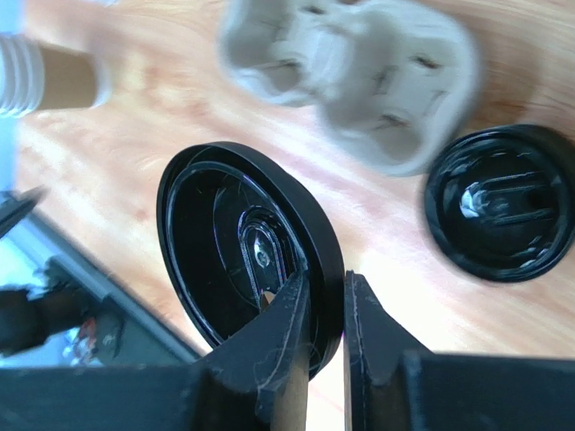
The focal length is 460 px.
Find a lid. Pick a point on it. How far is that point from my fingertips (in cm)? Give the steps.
Where the fingertips would meet: pixel (323, 279), depth ≈ 14.9 cm
Lid: pixel (508, 184), depth ≈ 26.4 cm
Ahead = object depth − fingertip depth = 26.4 − 14.9 = 11.5 cm
Right of the fingertips ≈ 10.7 cm
Down from the fingertips ≈ -4.2 cm
Straight-line distance = √(ahead² + right² + down²) = √(11.5² + 10.7² + (-4.2)²) = 16.3 cm
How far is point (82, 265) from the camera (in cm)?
67.7
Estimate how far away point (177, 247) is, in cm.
18.1
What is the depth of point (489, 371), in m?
0.03
